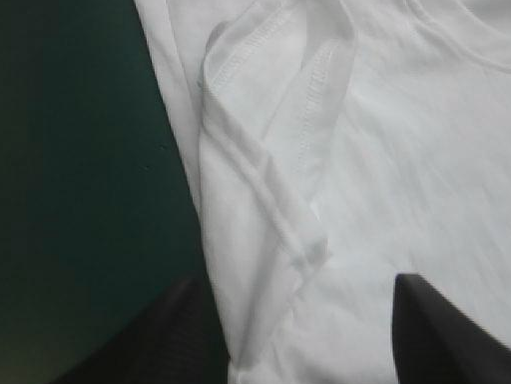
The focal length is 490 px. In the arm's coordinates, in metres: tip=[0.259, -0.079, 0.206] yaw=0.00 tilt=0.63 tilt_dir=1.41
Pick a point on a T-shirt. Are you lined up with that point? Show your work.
T-shirt: at (428, 216)
Where the gripper would land if lowered vertically: (275, 311)
Error right in the picture ≈ 0.089 m
Error up in the picture ≈ 0.049 m
Picture right, in the arm's axes = (cos(yaw), sin(yaw)) = (cos(0.00), sin(0.00)) = (1.000, 0.000)
Picture up, in the arm's axes = (-sin(yaw), cos(yaw)) = (0.000, 1.000)
Move = error right × picture right + error up × picture up = 0.089 × (1.000, 0.000) + 0.049 × (0.000, 1.000) = (0.089, 0.049) m
Target = tip + move = (0.259, -0.079) + (0.089, 0.049) = (0.348, -0.030) m
Length of the move = √(0.089² + 0.049²) = 0.102 m
Lined up (within 0.02 m)? 0.102 ≥ 0.02, so no
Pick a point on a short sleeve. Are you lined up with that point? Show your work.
Short sleeve: at (268, 117)
Where the gripper would land if lowered vertically: (275, 311)
Error right in the picture ≈ 0.001 m
Error up in the picture ≈ 0.105 m
Picture right, in the arm's axes = (cos(yaw), sin(yaw)) = (cos(0.00), sin(0.00)) = (1.000, 0.000)
Picture up, in the arm's axes = (-sin(yaw), cos(yaw)) = (0.000, 1.000)
Move = error right × picture right + error up × picture up = 0.001 × (1.000, 0.000) + 0.105 × (0.000, 1.000) = (0.001, 0.105) m
Target = tip + move = (0.259, -0.079) + (0.001, 0.105) = (0.260, 0.026) m
Length of the move = √(0.001² + 0.105²) = 0.105 m
Lined up (within 0.02 m)? 0.105 ≥ 0.02, so no
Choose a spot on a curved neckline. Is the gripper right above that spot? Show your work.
Curved neckline: at (478, 46)
Where the gripper would land if lowered vertically: (275, 311)
Error right in the picture ≈ 0.131 m
Error up in the picture ≈ 0.155 m
Picture right, in the arm's axes = (cos(yaw), sin(yaw)) = (cos(0.00), sin(0.00)) = (1.000, 0.000)
Picture up, in the arm's axes = (-sin(yaw), cos(yaw)) = (0.000, 1.000)
Move = error right × picture right + error up × picture up = 0.131 × (1.000, 0.000) + 0.155 × (0.000, 1.000) = (0.131, 0.155) m
Target = tip + move = (0.259, -0.079) + (0.131, 0.155) = (0.390, 0.076) m
Length of the move = √(0.131² + 0.155²) = 0.203 m
Lined up (within 0.02 m)? 0.203 ≥ 0.02, so no
